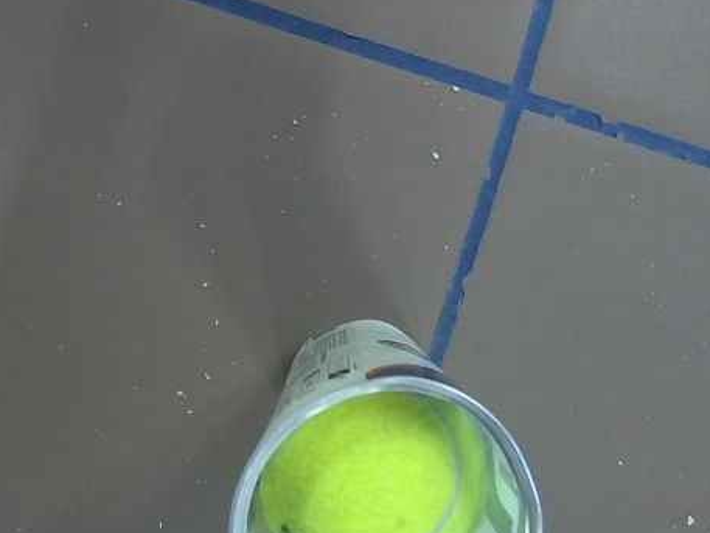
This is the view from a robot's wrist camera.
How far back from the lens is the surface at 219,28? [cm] 38.4 cm
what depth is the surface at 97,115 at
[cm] 38.3 cm
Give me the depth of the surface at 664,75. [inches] 15.4 in
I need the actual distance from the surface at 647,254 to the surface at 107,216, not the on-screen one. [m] 0.291 m
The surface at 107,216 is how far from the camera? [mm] 384 mm
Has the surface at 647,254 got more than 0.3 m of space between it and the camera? yes
